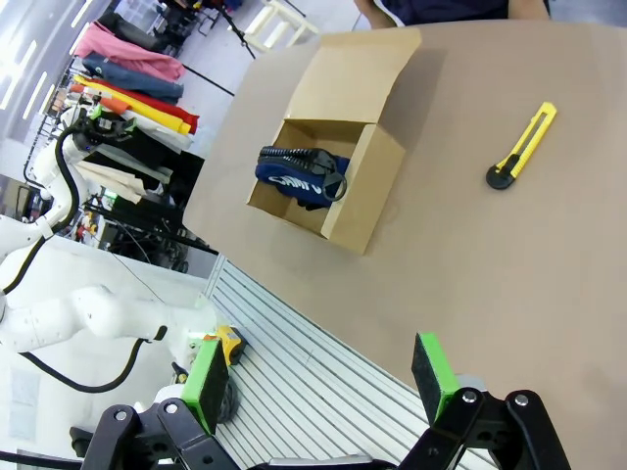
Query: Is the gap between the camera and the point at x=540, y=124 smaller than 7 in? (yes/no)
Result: No
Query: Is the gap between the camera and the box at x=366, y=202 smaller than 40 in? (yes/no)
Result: Yes
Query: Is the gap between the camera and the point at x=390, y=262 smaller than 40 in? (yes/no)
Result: Yes
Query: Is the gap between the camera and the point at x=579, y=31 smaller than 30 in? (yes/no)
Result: Yes
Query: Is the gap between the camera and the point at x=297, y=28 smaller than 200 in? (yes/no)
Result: Yes
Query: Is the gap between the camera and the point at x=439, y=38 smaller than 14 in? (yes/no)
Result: No
